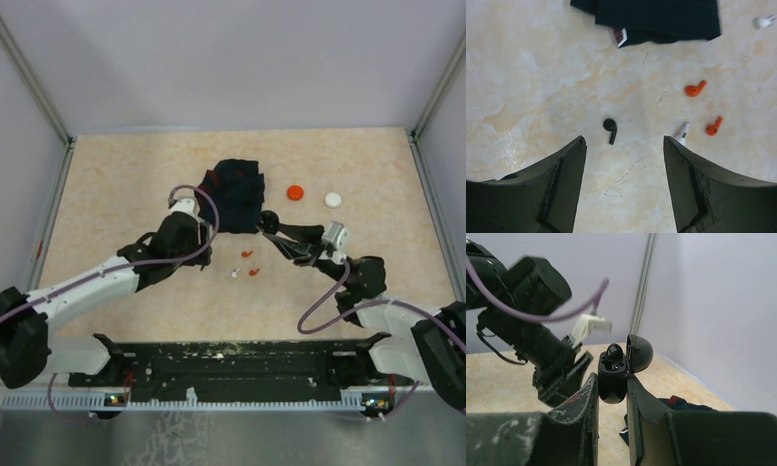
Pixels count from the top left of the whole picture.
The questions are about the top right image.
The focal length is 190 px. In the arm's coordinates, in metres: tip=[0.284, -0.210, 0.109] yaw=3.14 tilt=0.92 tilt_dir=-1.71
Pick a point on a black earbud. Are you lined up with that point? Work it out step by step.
Black earbud: pixel (610, 126)
Spot straight below the gripper: (614, 134)
Error right in the image ~ -0.005 m
Error up in the image ~ 0.010 m
Image right, in the arm's axes = (cos(yaw), sin(yaw)) = (cos(3.14), sin(3.14)) = (-1.000, 0.002)
Image up, in the arm's axes = (-sin(yaw), cos(yaw)) = (-0.002, -1.000)
Move = error right * image right + error up * image up = -0.005 * (-1.000, 0.002) + 0.010 * (-0.002, -1.000) = (0.005, -0.010) m
New position = tip + move = (0.284, -0.210) + (0.005, -0.010) = (0.289, -0.220) m
Length of the move = sqrt(0.005**2 + (-0.010)**2) = 0.011 m
Lined up (within 0.02 m)? 0.011 < 0.02, so yes
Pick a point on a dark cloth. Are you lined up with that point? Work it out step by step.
Dark cloth: pixel (661, 16)
Spot straight below the gripper: (614, 134)
Error right in the image ~ 0.048 m
Error up in the image ~ 0.130 m
Image right, in the arm's axes = (cos(yaw), sin(yaw)) = (cos(3.14), sin(3.14)) = (-1.000, 0.002)
Image up, in the arm's axes = (-sin(yaw), cos(yaw)) = (-0.002, -1.000)
Move = error right * image right + error up * image up = 0.048 * (-1.000, 0.002) + 0.130 * (-0.002, -1.000) = (-0.048, -0.130) m
New position = tip + move = (0.284, -0.210) + (-0.048, -0.130) = (0.236, -0.340) m
Length of the move = sqrt((-0.048)**2 + (-0.130)**2) = 0.139 m
Lined up (within 0.02 m)? 0.139 >= 0.02, so no
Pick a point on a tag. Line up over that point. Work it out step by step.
Tag: pixel (620, 36)
Spot straight below the gripper: (614, 134)
Error right in the image ~ 0.006 m
Error up in the image ~ 0.116 m
Image right, in the arm's axes = (cos(yaw), sin(yaw)) = (cos(3.14), sin(3.14)) = (-1.000, 0.002)
Image up, in the arm's axes = (-sin(yaw), cos(yaw)) = (-0.002, -1.000)
Move = error right * image right + error up * image up = 0.006 * (-1.000, 0.002) + 0.116 * (-0.002, -1.000) = (-0.006, -0.116) m
New position = tip + move = (0.284, -0.210) + (-0.006, -0.116) = (0.278, -0.326) m
Length of the move = sqrt((-0.006)**2 + (-0.116)**2) = 0.116 m
Lined up already (within 0.02 m)? 0.116 >= 0.02, so no
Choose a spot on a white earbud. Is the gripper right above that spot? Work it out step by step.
White earbud: pixel (682, 132)
Spot straight below the gripper: (614, 134)
Error right in the image ~ 0.088 m
Error up in the image ~ 0.001 m
Image right, in the arm's axes = (cos(yaw), sin(yaw)) = (cos(3.14), sin(3.14)) = (-1.000, 0.002)
Image up, in the arm's axes = (-sin(yaw), cos(yaw)) = (-0.002, -1.000)
Move = error right * image right + error up * image up = 0.088 * (-1.000, 0.002) + 0.001 * (-0.002, -1.000) = (-0.088, -0.001) m
New position = tip + move = (0.284, -0.210) + (-0.088, -0.001) = (0.196, -0.211) m
Length of the move = sqrt((-0.088)**2 + (-0.001)**2) = 0.088 m
Lined up (within 0.02 m)? 0.088 >= 0.02, so no
